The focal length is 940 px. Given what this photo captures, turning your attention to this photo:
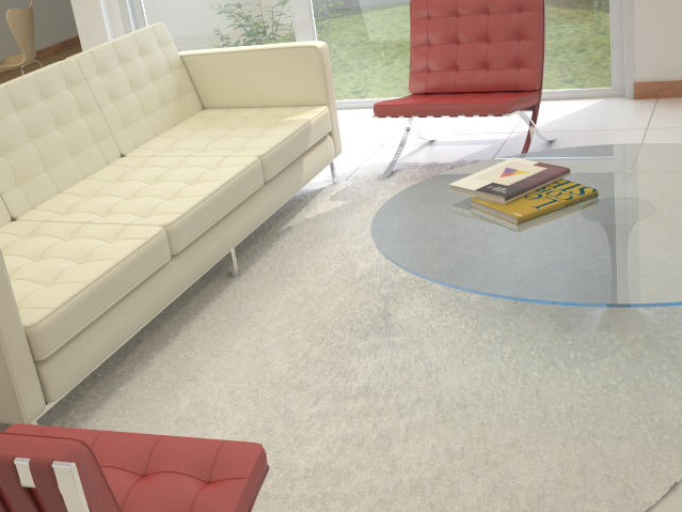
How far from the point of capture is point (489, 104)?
445cm

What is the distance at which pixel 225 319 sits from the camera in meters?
3.60

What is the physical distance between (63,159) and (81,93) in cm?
37

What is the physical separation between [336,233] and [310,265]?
0.34 m

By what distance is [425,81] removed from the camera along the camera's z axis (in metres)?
5.04

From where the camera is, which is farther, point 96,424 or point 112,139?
point 112,139

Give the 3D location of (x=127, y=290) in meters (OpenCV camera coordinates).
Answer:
(-0.72, 0.12, 3.16)

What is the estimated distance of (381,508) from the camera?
2455 millimetres

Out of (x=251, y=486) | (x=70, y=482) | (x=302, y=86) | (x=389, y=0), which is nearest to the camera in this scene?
(x=70, y=482)

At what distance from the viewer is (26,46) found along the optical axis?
731 centimetres

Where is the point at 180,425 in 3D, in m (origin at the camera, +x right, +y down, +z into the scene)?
(-0.50, 0.53, 2.94)

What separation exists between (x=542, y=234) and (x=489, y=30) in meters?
2.20

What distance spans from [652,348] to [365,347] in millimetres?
906

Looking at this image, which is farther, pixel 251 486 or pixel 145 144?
pixel 145 144

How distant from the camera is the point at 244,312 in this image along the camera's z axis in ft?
11.9

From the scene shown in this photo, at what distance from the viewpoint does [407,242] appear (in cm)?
303

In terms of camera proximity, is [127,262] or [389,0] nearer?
[127,262]

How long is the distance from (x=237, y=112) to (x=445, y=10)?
1204 millimetres

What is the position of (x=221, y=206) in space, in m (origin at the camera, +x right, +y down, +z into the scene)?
(-0.48, -0.19, 3.73)

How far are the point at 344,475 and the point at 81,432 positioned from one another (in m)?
0.75

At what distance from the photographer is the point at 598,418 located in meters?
2.70

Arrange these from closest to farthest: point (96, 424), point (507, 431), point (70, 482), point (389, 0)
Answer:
point (70, 482) → point (507, 431) → point (96, 424) → point (389, 0)

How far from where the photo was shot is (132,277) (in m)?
3.19
